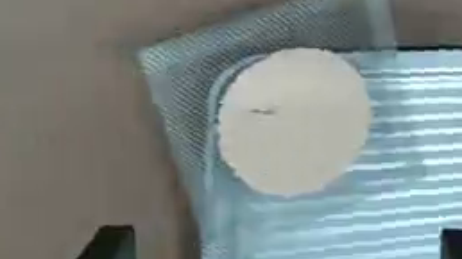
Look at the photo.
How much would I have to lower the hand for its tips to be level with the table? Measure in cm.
about 20.7 centimeters
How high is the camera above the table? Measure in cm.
about 33.7 centimeters
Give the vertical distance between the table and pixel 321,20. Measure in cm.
about 0.0 centimeters
